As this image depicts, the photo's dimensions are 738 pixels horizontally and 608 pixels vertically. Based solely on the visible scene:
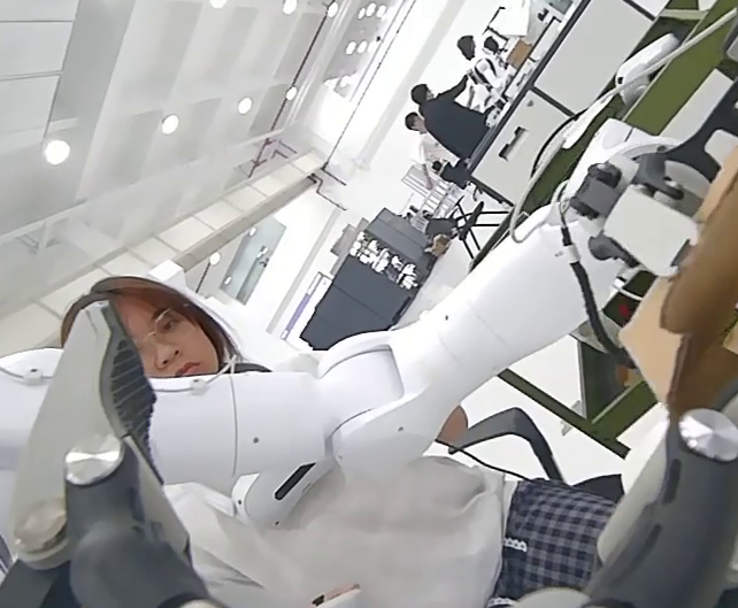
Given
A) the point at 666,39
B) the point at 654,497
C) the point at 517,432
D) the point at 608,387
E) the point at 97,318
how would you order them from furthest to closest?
the point at 608,387, the point at 517,432, the point at 666,39, the point at 97,318, the point at 654,497

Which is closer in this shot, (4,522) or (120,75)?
(4,522)

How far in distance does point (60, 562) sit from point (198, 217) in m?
6.552

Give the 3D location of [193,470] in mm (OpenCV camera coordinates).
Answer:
(-149, 139, 482)

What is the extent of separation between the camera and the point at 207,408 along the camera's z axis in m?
0.475

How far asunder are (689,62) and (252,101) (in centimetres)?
613.2

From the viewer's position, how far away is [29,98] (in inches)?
160.03

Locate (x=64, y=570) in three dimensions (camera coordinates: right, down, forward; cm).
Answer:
(-4.1, 3.6, 7.8)

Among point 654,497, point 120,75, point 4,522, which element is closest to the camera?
point 654,497

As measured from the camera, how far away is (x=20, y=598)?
7.7 centimetres

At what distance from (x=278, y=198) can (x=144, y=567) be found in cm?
649.0

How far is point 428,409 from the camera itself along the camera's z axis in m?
0.494

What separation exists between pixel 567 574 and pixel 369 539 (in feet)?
0.887

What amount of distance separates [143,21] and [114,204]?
1.758m

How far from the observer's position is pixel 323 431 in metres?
0.509

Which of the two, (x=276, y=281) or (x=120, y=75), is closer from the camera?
(x=120, y=75)

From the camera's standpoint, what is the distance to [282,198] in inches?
250.28

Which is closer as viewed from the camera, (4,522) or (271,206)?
(4,522)

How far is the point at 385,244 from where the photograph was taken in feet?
15.129

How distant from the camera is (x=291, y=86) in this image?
647.0 centimetres

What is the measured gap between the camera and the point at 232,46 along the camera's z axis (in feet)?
17.707

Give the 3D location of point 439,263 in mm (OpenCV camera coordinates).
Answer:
(560, -344, 4604)

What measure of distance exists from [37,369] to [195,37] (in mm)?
5318
